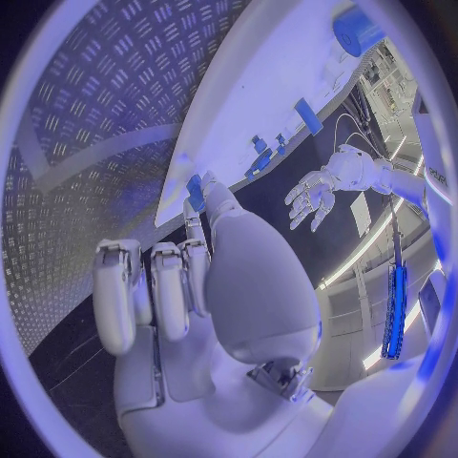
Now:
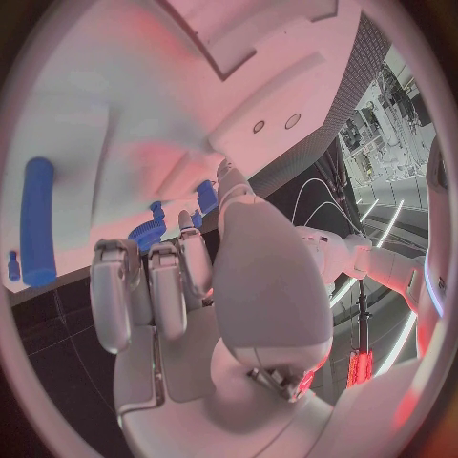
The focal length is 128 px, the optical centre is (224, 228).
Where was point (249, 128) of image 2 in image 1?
[323, 96]
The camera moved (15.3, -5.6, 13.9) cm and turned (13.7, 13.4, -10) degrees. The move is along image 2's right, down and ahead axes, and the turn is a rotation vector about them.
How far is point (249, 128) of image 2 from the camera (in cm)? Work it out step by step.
In image 1: (323, 96)
Lens distortion: too large to triangulate
Depth ≈ 9.8 cm
